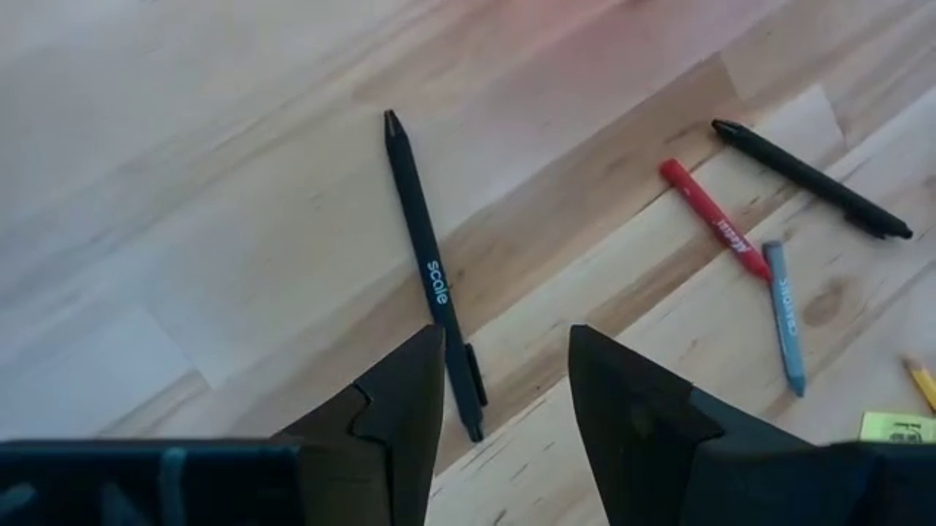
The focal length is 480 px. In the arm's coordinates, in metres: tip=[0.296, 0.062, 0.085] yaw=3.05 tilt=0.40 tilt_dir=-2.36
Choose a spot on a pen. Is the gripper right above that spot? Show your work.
Pen: pixel (433, 278)
Spot straight below the gripper: (438, 303)
Error right in the picture ≈ -0.002 m
Error up in the picture ≈ 0.011 m
Picture right, in the arm's axes = (cos(yaw), sin(yaw)) = (cos(3.05), sin(3.05)) = (-0.996, 0.091)
Picture up, in the arm's axes = (-sin(yaw), cos(yaw)) = (-0.091, -0.996)
Move = error right × picture right + error up × picture up = -0.002 × (-0.996, 0.091) + 0.011 × (-0.091, -0.996) = (0.001, -0.011) m
Target = tip + move = (0.296, 0.062) + (0.001, -0.011) = (0.297, 0.051) m
Distance to move = √(0.001² + (-0.011)²) = 0.011 m
Lined up (within 0.02 m)? 0.011 < 0.02, so yes
